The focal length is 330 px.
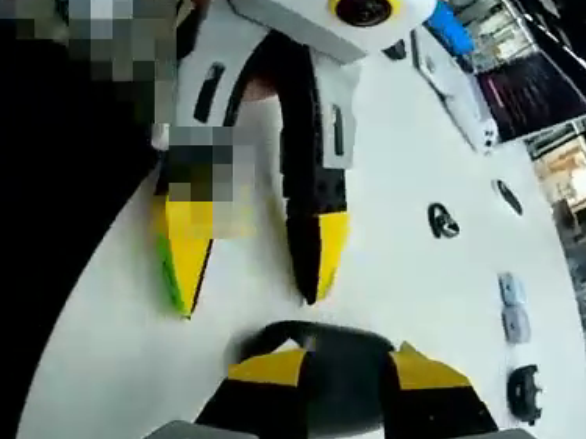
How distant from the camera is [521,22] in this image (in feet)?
13.929

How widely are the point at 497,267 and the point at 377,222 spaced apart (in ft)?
0.834

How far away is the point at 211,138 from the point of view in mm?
123

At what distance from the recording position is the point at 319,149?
15.9 cm

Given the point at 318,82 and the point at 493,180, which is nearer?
the point at 318,82

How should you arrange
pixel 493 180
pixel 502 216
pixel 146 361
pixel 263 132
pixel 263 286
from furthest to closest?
pixel 493 180 → pixel 502 216 → pixel 263 132 → pixel 263 286 → pixel 146 361

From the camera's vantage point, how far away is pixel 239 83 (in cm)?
13.0

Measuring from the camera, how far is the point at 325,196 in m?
0.161

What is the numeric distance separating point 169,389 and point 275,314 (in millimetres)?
66

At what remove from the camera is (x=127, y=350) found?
0.112 m

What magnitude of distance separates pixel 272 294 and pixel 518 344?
364mm

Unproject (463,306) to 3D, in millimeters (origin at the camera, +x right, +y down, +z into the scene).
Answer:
(158, 87, 277)

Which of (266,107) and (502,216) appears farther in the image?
(502,216)

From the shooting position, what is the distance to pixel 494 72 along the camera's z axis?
0.694 metres

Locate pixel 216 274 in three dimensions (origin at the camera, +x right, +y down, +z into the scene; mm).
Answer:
(-36, 26, 151)

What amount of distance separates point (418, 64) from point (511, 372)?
52.8cm

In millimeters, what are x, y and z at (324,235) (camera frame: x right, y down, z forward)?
(15, 8, 161)

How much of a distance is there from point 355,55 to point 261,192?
0.296 feet

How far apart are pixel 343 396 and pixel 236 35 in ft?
0.529

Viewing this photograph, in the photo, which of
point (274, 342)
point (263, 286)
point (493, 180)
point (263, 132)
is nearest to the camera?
point (274, 342)

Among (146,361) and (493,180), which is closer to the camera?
(146,361)

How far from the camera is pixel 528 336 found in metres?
0.312

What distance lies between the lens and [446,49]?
2.599 feet
